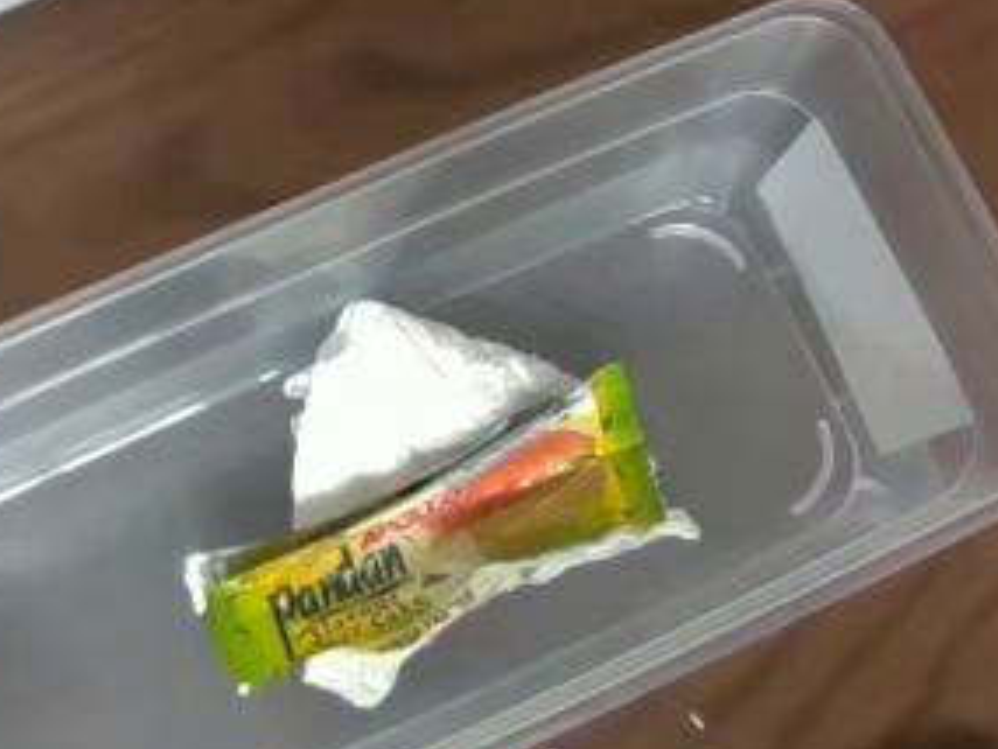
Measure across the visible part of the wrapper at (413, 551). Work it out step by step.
Physical size ≈ 12.9 cm
Endpoints: (216, 644), (641, 445)
Size in the image = √((641 - 216)² + (644 - 445)²) = 469 px
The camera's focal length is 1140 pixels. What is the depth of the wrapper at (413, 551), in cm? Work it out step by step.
Distance = focal length · physical size / size in the image = 1140 · 12.9 / 469 = 31.4 cm
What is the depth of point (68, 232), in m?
0.368
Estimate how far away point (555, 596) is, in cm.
35.2
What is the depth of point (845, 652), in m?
0.353
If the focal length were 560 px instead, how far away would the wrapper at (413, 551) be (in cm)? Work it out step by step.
Distance = focal length · physical size / size in the image = 560 · 12.9 / 469 = 15.4 cm
